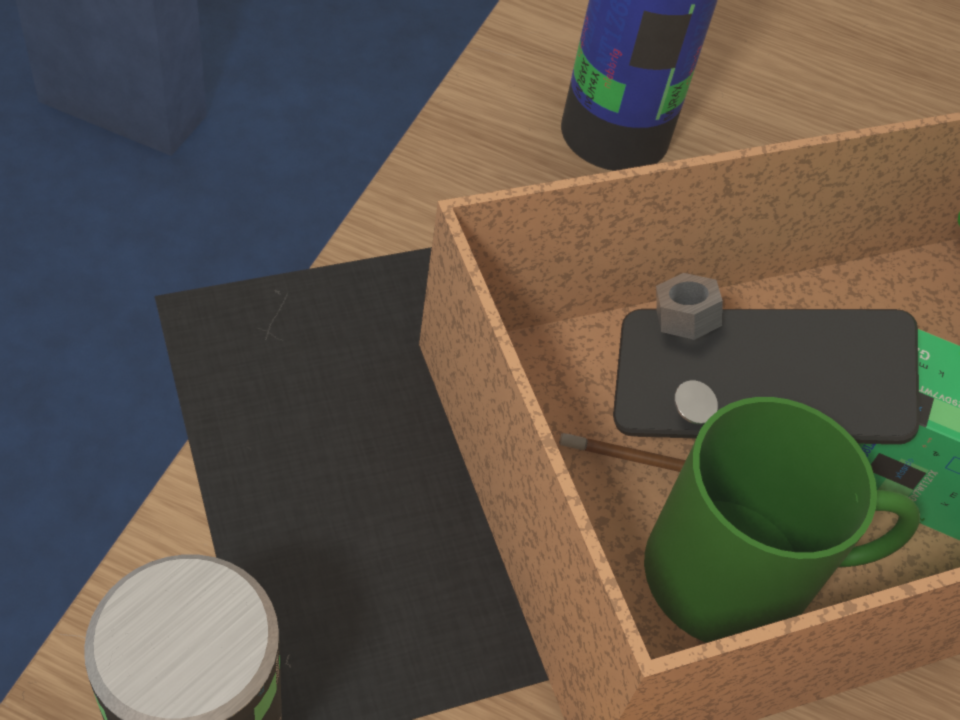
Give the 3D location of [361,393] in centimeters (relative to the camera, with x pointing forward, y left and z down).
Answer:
(68.3, 6.6, 1.9)

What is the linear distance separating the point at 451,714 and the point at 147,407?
4.019ft

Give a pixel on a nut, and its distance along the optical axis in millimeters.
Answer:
[689,306], 632 millimeters

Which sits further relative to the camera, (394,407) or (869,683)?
(394,407)

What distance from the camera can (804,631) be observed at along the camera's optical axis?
498 mm

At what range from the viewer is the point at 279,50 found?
86.22 inches

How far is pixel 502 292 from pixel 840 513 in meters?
0.22

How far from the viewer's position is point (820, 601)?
0.64 m

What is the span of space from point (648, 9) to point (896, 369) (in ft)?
0.84

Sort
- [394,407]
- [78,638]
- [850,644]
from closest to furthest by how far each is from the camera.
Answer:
[850,644]
[78,638]
[394,407]

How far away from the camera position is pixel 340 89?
2.15m

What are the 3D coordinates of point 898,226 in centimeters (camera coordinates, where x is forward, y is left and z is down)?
(77.0, -26.5, -8.4)

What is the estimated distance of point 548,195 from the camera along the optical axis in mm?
628

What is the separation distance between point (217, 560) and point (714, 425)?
9.42 inches

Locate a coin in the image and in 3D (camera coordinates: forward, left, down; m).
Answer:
(695, 401), at (0.624, -0.110, 0.021)

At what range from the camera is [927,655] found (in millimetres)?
608

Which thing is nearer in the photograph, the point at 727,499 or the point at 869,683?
the point at 869,683

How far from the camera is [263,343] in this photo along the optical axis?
2.280 feet

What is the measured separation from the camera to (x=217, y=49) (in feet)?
7.13
